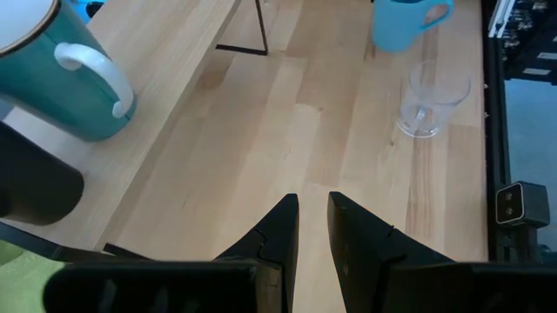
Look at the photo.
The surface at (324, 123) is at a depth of 447 mm.
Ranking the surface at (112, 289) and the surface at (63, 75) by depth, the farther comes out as the surface at (63, 75).
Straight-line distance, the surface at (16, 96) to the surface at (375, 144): 402 mm.
